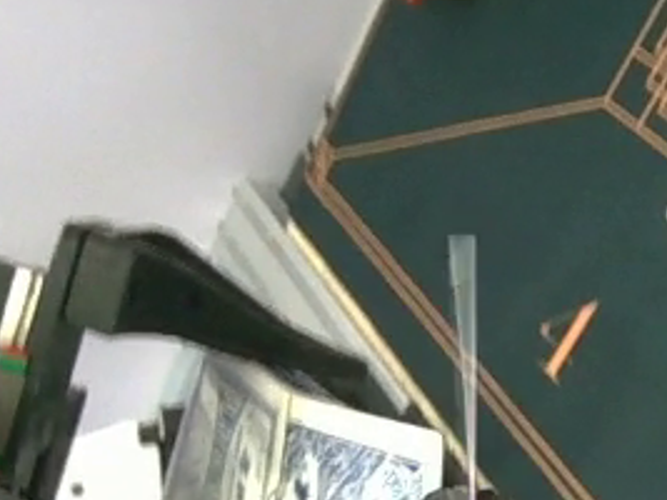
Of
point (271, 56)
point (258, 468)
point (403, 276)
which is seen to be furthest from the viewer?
point (271, 56)

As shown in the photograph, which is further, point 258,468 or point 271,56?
point 271,56

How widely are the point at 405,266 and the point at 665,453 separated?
223mm

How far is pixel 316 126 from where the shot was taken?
806mm

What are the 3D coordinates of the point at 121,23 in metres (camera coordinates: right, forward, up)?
(-0.127, 0.713, 0.137)

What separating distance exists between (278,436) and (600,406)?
250mm

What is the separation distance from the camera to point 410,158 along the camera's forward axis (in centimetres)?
65.0

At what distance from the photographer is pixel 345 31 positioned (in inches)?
30.43

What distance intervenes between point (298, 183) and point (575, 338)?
0.302m

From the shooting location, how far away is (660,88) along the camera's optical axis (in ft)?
1.628

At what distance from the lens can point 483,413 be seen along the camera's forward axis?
1.833ft

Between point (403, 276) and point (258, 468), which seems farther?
point (403, 276)

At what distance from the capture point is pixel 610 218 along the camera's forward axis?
0.508 m

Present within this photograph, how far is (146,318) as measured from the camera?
27.1cm

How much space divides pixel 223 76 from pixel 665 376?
0.404 meters

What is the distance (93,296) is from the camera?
9.99 inches

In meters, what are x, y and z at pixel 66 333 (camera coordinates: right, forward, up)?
(-0.061, 0.261, -0.020)

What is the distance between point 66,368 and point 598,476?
0.965 ft

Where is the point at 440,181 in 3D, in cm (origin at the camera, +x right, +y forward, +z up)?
(6.2, 62.2, 3.8)

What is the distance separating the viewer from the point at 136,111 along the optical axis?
749 millimetres

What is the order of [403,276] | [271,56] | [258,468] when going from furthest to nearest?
1. [271,56]
2. [403,276]
3. [258,468]

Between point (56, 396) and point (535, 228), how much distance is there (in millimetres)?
330
